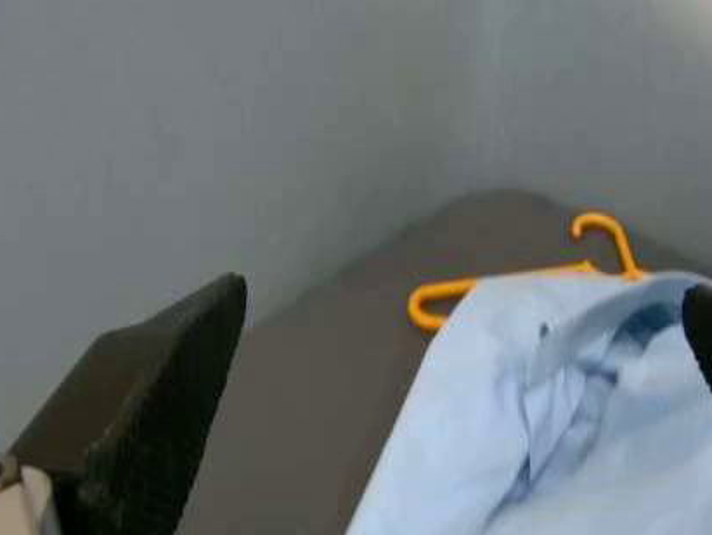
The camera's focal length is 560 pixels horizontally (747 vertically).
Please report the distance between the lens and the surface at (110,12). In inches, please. roughly 18.6 inches
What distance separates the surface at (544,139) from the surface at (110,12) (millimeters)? roughly 534 millimeters
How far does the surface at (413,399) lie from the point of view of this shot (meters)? roughly 0.423 meters
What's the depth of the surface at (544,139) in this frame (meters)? roughly 0.754 meters
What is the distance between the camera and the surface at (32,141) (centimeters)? roughly 45.7 centimeters
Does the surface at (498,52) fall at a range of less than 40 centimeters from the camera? no
